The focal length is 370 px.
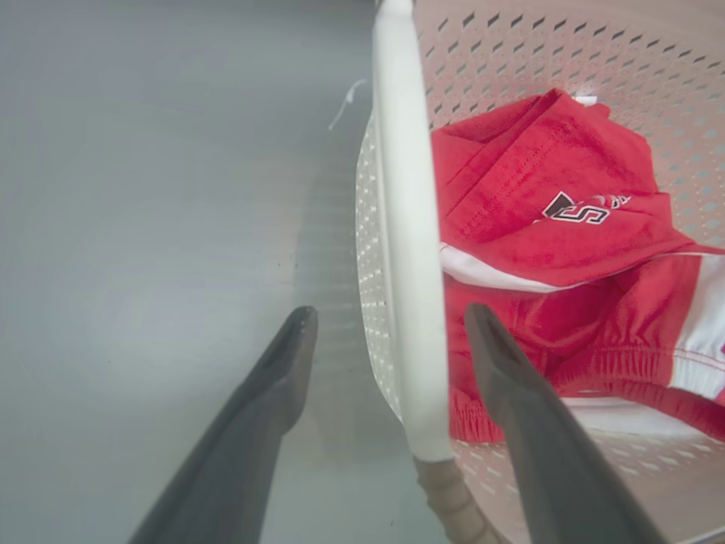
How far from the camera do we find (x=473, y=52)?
0.177 metres

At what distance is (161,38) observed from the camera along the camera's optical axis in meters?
0.237

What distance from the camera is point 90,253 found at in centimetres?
21.8

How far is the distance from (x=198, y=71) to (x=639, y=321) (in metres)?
0.285

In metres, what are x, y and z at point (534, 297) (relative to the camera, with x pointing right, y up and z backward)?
(0.094, -0.014, -0.195)

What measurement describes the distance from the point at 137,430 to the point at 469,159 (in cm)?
24.7

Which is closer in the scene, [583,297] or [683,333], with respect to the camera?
[683,333]

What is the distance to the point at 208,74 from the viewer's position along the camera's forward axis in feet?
0.789

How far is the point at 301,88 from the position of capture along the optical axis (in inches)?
9.88

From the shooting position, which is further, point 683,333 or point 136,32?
point 136,32

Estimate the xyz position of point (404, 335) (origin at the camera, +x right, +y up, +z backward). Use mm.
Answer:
(9, -13, -75)

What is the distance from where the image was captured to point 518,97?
0.736ft

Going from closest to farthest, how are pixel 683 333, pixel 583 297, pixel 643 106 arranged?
pixel 683 333, pixel 583 297, pixel 643 106

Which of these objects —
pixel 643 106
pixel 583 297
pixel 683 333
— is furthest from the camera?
pixel 643 106

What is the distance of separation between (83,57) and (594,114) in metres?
0.298

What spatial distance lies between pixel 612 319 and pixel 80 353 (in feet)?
0.930

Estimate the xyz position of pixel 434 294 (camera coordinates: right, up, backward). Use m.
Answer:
(0.014, -0.004, -0.073)

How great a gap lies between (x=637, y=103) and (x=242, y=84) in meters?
0.259

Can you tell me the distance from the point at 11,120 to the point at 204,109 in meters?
0.102

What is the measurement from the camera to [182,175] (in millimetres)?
232

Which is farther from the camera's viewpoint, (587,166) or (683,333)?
(587,166)

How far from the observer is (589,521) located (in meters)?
0.047

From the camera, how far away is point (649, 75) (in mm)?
209
